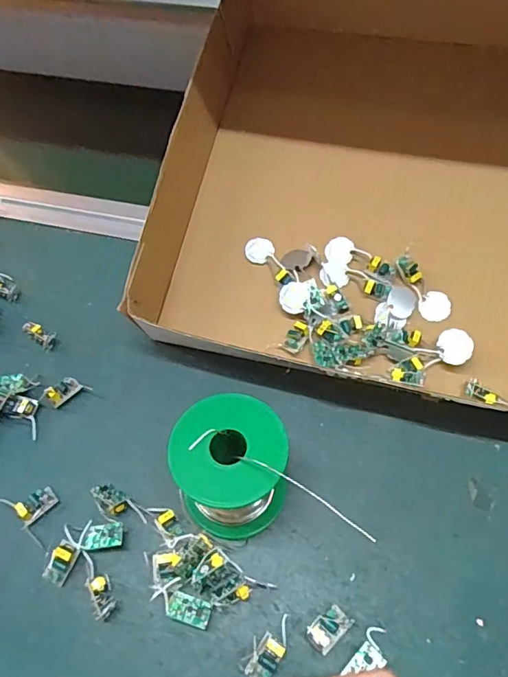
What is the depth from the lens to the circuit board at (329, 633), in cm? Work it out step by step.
Edge pixels: (343, 611), (312, 646)
True size across the line of sight ≈ 2.7 cm
Size in pixels = sqrt((343 - 312)^2 + (646 - 611)^2) = 47 px
Focal length ≈ 500 px
Depth = focal length * true size / size in pixels = 500 * 2.7 / 47 = 28.7 cm
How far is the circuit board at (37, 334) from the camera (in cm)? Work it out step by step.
Edge pixels: (25, 323), (55, 346)
True size across the line of sight ≈ 3.1 cm
Size in pixels = sqrt((55 - 25)^2 + (346 - 323)^2) = 38 px
Depth = focal length * true size / size in pixels = 500 * 3.1 / 38 = 40.8 cm
